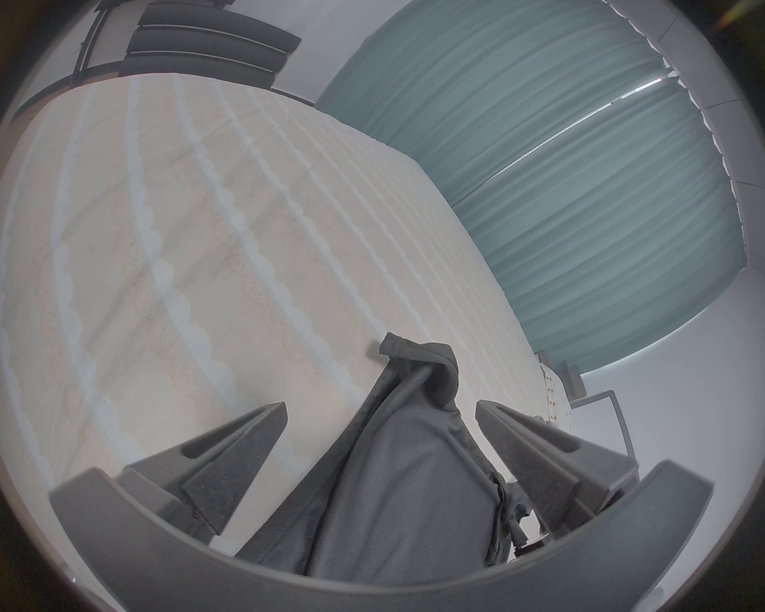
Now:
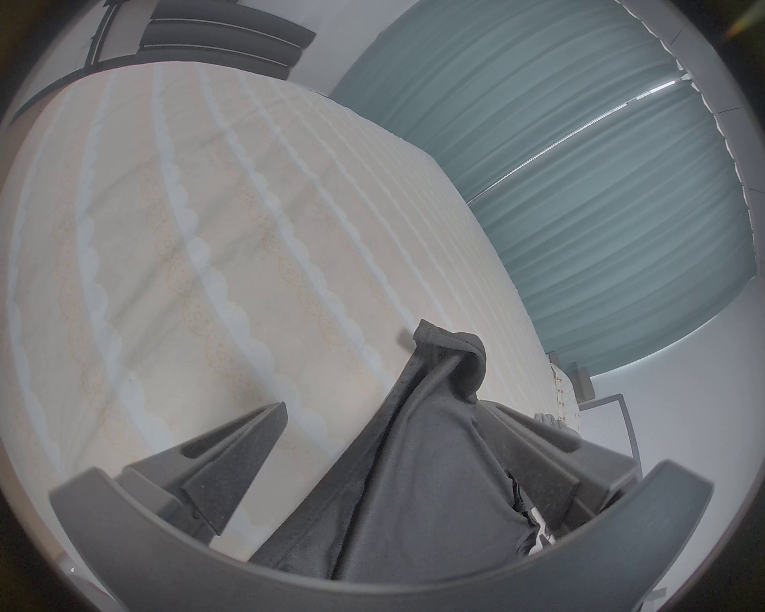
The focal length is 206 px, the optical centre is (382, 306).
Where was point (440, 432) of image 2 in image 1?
[414, 445]
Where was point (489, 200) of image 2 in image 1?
[476, 202]
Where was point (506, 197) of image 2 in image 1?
[491, 198]
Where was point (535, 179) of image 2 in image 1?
[520, 181]
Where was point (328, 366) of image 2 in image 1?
[291, 384]
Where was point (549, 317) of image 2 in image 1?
[538, 318]
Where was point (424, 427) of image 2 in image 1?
[396, 441]
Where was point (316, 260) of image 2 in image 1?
[281, 276]
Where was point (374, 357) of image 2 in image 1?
[341, 372]
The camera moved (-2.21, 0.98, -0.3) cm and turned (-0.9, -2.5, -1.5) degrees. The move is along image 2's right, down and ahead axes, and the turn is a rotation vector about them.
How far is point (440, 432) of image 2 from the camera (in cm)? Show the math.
Match in image 1: (414, 445)
Lens distortion: too large to triangulate
Depth by eye: about 18.8 cm
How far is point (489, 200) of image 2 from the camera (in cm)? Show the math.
Match in image 1: (476, 202)
Lens distortion: too large to triangulate
Depth by eye: about 118.9 cm
